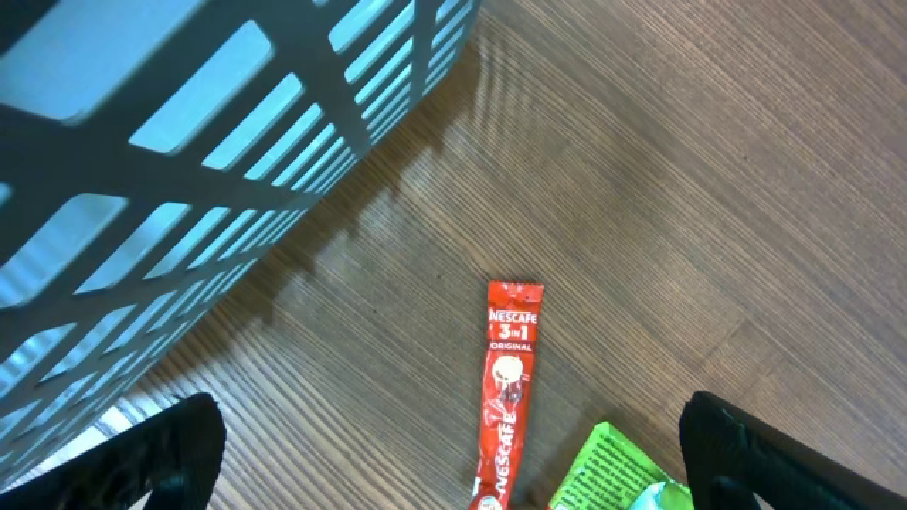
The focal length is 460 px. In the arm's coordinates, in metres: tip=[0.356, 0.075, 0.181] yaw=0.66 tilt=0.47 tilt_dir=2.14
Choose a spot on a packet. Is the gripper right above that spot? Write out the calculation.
Packet: pixel (515, 298)
Going straight down, the gripper lands at: (438, 311)
Offset right in the picture ≈ 0.047 m
Offset up in the picture ≈ 0.009 m
Picture right, in the arm's axes = (cos(yaw), sin(yaw)) = (cos(0.66), sin(0.66)) = (0.790, 0.613)
Picture up, in the arm's axes = (-sin(yaw), cos(yaw)) = (-0.613, 0.790)
Move = offset right * picture right + offset up * picture up = 0.047 * (0.790, 0.613) + 0.009 * (-0.613, 0.790) = (0.032, 0.036) m
Target = tip + move = (0.356, 0.075) + (0.032, 0.036) = (0.388, 0.111) m
Length of the move = sqrt(0.032^2 + 0.036^2) = 0.048 m
Lined up (within 0.02 m)? 0.048 >= 0.02, so no
